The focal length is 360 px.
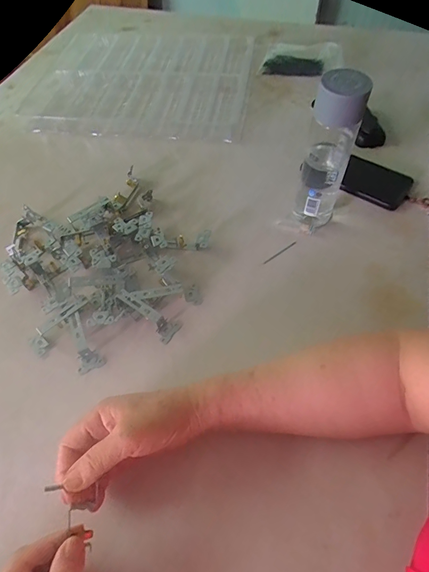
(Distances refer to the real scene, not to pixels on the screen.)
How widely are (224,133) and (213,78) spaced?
0.538 ft

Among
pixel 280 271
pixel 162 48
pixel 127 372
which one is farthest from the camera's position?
pixel 162 48

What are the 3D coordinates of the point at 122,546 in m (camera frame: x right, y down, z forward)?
(-0.084, 0.238, 0.331)

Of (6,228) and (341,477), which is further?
(6,228)

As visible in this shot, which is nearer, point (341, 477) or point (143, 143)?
point (341, 477)

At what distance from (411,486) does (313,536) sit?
107mm

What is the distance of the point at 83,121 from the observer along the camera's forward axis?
69.2 centimetres

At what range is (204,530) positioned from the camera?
342 mm

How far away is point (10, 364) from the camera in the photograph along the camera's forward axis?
1.459 feet

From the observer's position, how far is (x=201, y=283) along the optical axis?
1.642ft

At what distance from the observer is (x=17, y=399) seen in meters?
0.424

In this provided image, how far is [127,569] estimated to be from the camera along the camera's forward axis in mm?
322

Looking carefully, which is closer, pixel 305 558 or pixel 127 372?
pixel 305 558

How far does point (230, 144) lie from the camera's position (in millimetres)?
651

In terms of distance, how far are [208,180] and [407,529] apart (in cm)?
51.1

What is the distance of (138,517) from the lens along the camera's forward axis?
34.4 cm

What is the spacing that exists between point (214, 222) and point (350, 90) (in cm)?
25.0

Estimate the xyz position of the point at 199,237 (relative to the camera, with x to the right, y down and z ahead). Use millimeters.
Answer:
(-21, -68, 509)

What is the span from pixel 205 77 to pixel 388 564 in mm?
822

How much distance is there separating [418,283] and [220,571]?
15.73 inches

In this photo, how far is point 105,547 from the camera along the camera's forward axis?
329 millimetres

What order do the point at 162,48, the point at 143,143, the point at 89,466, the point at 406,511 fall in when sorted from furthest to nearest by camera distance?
the point at 162,48 > the point at 143,143 > the point at 406,511 > the point at 89,466

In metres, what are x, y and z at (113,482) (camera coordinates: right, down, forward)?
(-0.101, 0.195, 0.358)
